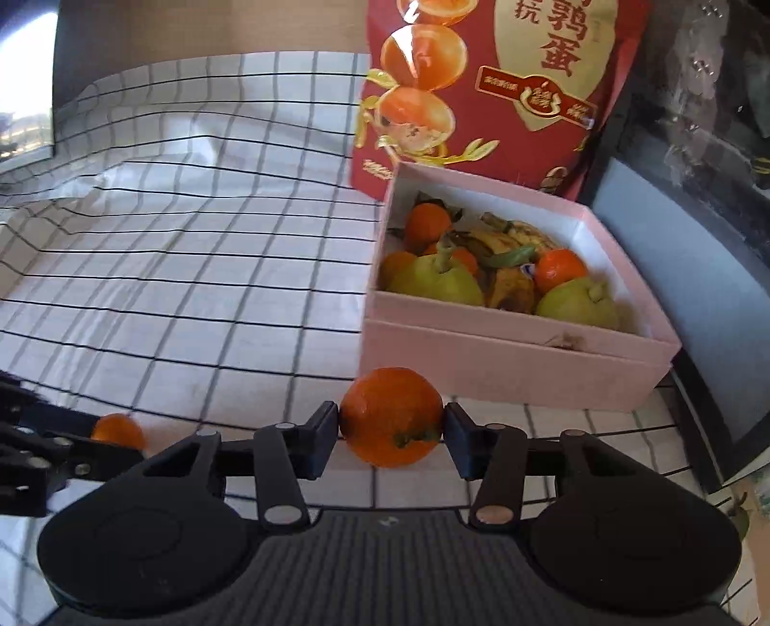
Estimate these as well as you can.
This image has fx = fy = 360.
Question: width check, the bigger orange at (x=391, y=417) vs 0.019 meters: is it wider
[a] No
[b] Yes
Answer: b

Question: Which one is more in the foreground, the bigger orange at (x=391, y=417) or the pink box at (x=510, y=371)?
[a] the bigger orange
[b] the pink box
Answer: a

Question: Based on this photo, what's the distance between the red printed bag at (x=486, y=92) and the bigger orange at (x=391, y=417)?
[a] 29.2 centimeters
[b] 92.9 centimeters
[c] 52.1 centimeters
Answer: a

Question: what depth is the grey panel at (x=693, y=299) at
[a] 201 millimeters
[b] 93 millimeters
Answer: a

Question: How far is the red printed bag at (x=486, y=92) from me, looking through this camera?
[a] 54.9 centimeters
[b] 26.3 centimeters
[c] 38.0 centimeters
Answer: b

